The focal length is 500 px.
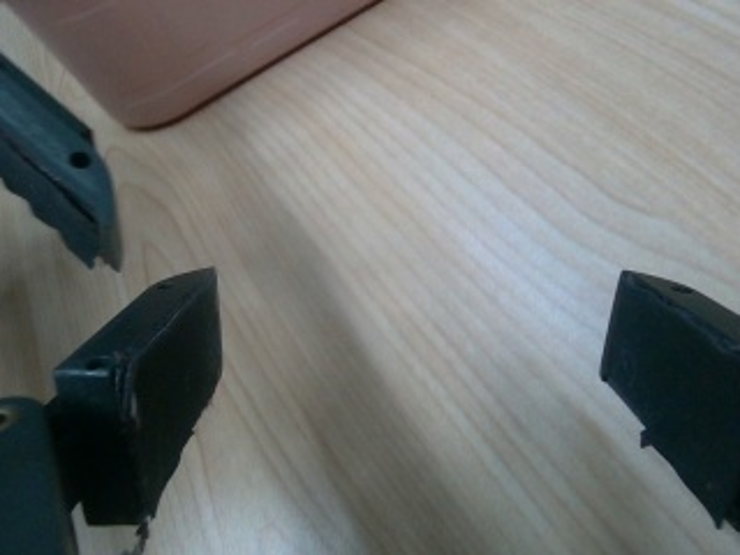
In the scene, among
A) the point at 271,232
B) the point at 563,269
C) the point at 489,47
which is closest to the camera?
the point at 563,269

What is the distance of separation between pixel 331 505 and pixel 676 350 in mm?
81

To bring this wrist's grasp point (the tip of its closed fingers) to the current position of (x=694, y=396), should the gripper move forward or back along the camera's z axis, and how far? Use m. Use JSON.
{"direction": "back", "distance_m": 0.039}

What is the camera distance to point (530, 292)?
0.447 ft

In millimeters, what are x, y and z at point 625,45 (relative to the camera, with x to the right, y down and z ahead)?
(91, -83, 179)

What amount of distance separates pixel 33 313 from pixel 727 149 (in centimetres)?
23.0

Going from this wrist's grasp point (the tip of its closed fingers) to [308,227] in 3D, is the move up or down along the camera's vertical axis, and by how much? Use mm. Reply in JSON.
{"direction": "up", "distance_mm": 23}

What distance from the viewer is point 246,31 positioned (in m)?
0.204

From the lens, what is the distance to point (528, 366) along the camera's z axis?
0.411 feet

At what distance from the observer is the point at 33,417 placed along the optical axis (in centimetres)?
5.8

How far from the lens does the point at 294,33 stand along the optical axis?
0.217 m

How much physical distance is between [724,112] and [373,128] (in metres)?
0.112

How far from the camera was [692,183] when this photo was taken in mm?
143

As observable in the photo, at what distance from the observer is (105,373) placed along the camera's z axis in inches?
2.36

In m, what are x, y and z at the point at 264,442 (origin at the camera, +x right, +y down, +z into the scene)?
(-0.027, 0.043, 0.130)

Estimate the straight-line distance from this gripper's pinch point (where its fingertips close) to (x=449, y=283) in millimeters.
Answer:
35

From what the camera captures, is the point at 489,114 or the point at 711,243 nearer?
the point at 711,243

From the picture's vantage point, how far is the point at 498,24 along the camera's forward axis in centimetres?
20.3

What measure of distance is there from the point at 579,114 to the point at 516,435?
10.9 cm

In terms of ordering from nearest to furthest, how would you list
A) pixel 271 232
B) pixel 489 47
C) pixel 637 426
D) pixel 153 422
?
1. pixel 153 422
2. pixel 637 426
3. pixel 271 232
4. pixel 489 47

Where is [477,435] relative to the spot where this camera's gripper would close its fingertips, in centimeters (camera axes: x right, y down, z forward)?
(1.8, 3.1, 0.7)

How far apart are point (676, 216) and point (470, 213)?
0.183ft

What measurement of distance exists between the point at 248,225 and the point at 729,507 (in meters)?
0.148

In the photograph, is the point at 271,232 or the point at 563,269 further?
the point at 271,232

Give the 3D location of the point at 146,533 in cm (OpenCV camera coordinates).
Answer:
(-5.6, 6.4, 12.4)

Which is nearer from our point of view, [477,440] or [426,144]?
[477,440]

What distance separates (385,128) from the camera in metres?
0.184
